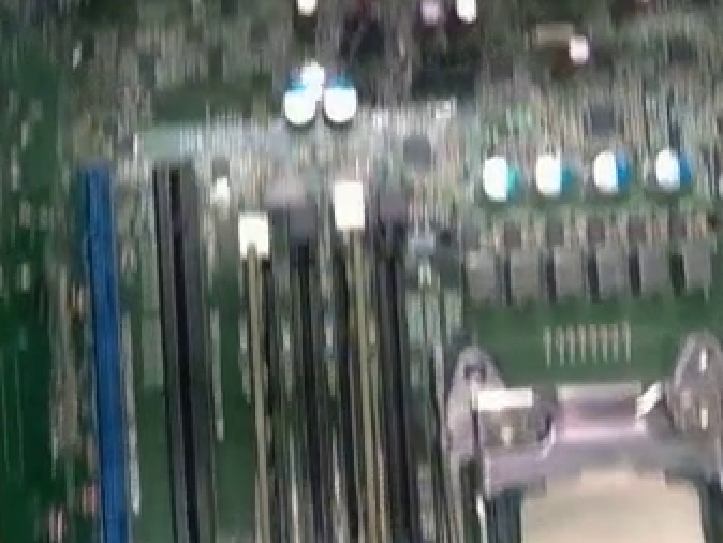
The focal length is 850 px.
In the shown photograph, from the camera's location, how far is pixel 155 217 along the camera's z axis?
199mm

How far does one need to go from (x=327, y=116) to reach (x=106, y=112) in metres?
0.053

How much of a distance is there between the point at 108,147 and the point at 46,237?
0.049 m

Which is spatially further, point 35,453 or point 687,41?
point 687,41

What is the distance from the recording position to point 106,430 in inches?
7.48

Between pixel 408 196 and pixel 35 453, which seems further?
pixel 408 196

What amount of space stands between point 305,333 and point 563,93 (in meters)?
0.086

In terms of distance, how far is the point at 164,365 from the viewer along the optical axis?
0.198 meters

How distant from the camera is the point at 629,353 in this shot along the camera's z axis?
8.10 inches

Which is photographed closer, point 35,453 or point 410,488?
point 35,453

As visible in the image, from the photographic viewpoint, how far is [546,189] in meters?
0.203

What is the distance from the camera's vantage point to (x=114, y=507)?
0.628 ft

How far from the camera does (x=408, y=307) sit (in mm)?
202

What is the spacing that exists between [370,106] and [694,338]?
3.78 inches

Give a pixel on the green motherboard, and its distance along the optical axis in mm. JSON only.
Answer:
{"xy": [41, 449], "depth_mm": 148}

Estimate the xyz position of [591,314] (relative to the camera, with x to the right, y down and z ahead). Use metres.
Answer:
(0.055, 0.010, 0.205)

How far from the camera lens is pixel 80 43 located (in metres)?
0.201

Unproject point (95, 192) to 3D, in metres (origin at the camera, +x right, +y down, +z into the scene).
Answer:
(-0.061, -0.018, 0.193)
